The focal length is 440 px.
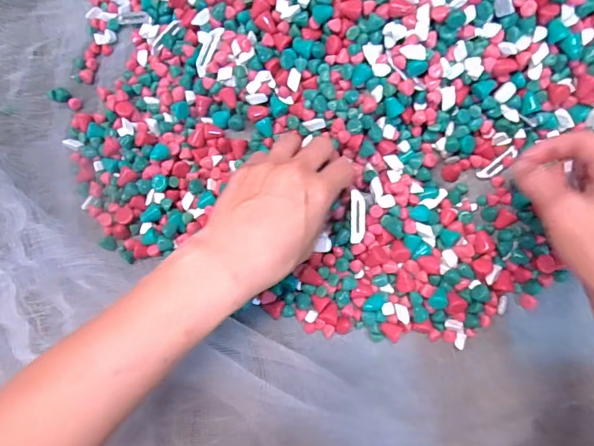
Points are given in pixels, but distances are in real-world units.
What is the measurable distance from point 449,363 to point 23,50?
442mm

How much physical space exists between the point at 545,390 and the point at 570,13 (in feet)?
0.90

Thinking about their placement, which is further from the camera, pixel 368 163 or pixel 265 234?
pixel 368 163

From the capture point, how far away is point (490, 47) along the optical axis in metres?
0.32

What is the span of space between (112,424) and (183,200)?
0.18 m

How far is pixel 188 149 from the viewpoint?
359mm

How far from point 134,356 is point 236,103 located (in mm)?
217

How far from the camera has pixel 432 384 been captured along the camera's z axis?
13.42 inches

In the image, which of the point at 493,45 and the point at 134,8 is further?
the point at 134,8

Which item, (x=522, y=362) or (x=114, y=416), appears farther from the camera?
(x=522, y=362)

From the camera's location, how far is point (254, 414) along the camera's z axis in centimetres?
29.3

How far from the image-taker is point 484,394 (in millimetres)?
349

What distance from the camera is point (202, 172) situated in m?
0.36

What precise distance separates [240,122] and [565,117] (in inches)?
9.92

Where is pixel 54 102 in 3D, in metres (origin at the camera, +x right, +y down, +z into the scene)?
(-0.209, -0.103, 0.372)

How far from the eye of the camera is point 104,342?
230 millimetres

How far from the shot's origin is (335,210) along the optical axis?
0.35m

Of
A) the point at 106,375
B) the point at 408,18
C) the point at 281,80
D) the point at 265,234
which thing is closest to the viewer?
the point at 106,375

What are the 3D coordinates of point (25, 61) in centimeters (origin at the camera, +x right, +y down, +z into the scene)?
(-23.8, -14.1, 37.7)

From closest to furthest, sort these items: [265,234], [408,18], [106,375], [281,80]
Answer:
[106,375] < [265,234] < [408,18] < [281,80]

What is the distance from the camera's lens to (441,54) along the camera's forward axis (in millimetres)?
330

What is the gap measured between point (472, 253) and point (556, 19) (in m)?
0.17

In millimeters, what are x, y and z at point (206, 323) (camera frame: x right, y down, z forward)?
(-50, 55, 240)
